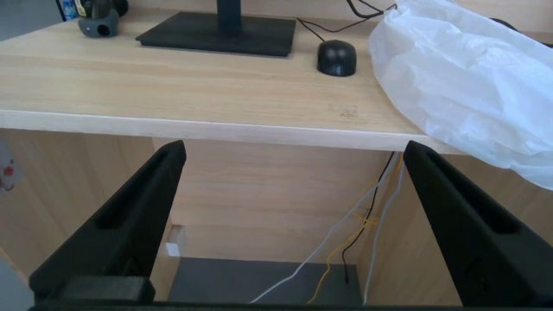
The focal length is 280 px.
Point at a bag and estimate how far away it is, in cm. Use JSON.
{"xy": [463, 72], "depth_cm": 21.4}
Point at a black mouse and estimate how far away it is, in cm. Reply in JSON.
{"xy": [337, 55], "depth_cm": 35.8}
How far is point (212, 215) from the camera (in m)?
0.98
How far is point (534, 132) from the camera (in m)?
0.20
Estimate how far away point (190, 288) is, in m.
1.03
